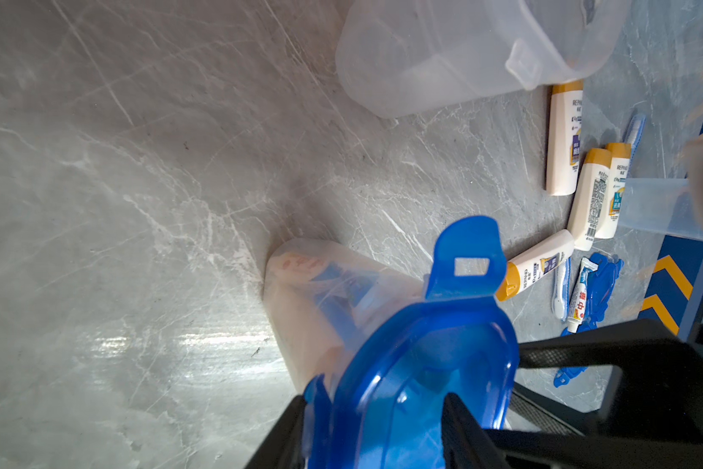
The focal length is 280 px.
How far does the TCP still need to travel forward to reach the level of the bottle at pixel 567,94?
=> 0.264 m
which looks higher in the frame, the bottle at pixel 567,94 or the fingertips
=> the bottle at pixel 567,94
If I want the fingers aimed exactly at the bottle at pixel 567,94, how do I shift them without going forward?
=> 0.196 m to the right and 0.090 m up
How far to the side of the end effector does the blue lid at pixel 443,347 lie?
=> 0.021 m to the right
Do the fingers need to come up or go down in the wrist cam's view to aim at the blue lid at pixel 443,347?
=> up
